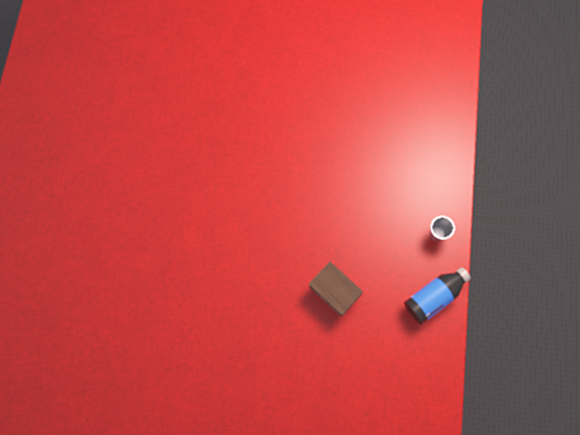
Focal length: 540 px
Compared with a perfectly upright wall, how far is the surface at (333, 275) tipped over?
About 90 degrees.

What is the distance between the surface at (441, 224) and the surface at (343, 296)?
About 25.7 centimeters.

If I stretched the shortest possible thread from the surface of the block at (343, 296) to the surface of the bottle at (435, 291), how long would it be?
About 8.3 centimeters.

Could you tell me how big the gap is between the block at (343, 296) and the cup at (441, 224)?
About 18.0 centimeters.

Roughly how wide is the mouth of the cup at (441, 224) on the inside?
About 4.3 centimeters.

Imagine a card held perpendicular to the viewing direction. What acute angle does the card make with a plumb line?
About 74 degrees.

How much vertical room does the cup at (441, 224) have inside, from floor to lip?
About 5.4 centimeters.

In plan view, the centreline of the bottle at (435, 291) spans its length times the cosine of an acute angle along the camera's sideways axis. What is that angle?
About 35 degrees.

